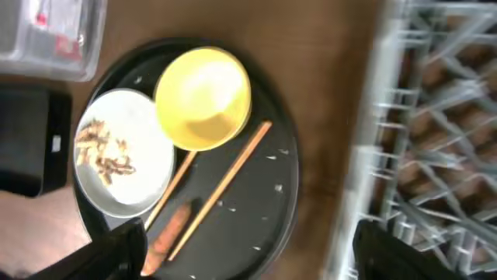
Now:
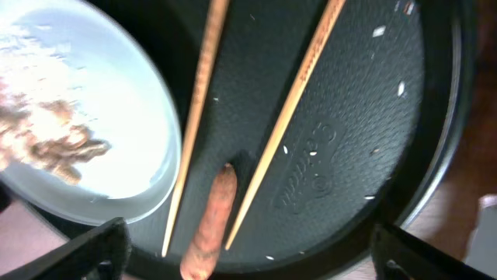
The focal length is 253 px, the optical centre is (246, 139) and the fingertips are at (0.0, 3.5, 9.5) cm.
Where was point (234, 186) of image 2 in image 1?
[188, 214]
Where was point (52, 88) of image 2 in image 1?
[124, 133]
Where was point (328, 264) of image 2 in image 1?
out of view
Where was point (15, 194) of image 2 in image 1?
[73, 181]
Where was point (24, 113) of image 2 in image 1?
[105, 141]
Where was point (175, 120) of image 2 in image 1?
[172, 167]
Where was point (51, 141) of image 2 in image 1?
[109, 158]
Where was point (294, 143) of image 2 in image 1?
[225, 201]
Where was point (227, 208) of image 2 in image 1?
[179, 225]
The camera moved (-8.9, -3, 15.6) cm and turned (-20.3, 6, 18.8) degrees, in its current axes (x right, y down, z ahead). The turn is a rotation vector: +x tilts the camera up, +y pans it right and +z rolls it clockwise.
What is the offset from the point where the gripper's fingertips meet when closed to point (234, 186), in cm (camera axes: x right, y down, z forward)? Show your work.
Match in image 1: (188, 214)
Lens distortion: small
With the camera's turn undone = (188, 214) rotated by (20.3, -6, -18.8) degrees = (176, 143)
Parallax in x = 176 - 234 = -58 px
Pixels from centre = 176 - 246 = -70 px
Depth = (focal length * move right - pixels from centre * move ahead) / parallax = (253 * (-8.9) - (-70) * 15.6) / (-58) = (-2251.7 - (-1092)) / (-58) = -1159.7 / (-58) = 20.0 cm
Right of the camera = (x - centre x) * depth / focal length = (234 - 246) * 20.0 / 253 = -0.9 cm
Down from the camera = (y - centre y) * depth / focal length = (186 - 139) * 20.0 / 253 = 3.7 cm
Offset = (right, down, depth) - fingertips = (-0.9, 3.7, 20.0) - (0.0, 3.5, 9.5) = (-0.9, 0.2, 10.5) cm
Between the fingers? no
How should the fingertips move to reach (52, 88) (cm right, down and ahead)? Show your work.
Match in image 1: (124, 133)
Lens distortion: small, but there's too little parallax to triangulate reliably
Depth: about 19.3 cm
Right of the camera: about -15.0 cm
Down from the camera: about -3.9 cm
Offset = (right, down, depth) - fingertips = (-15.0, -3.9, 19.3) - (0.0, 3.5, 9.5) = (-15.0, -7.4, 9.8) cm
Between the fingers? no
